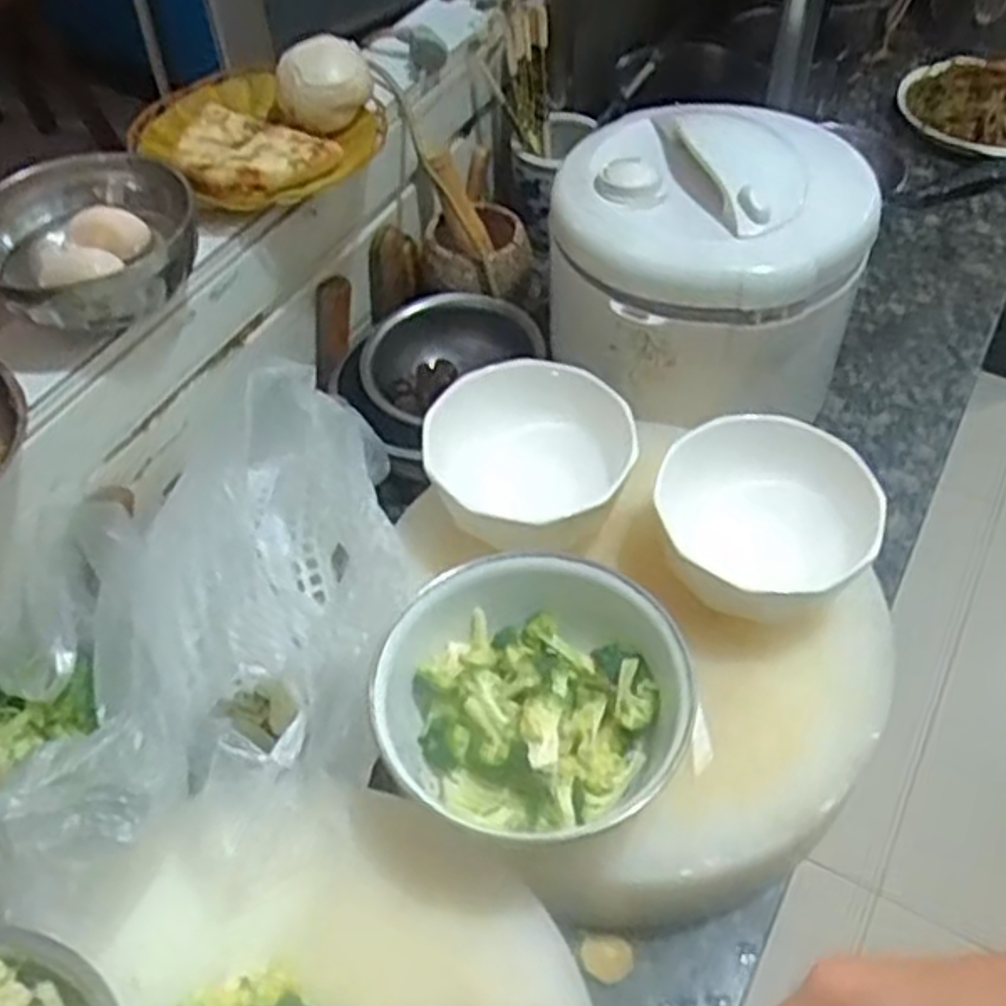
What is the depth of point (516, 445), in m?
0.702
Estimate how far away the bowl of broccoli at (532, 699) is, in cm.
62.0
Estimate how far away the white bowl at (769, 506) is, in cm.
70.6
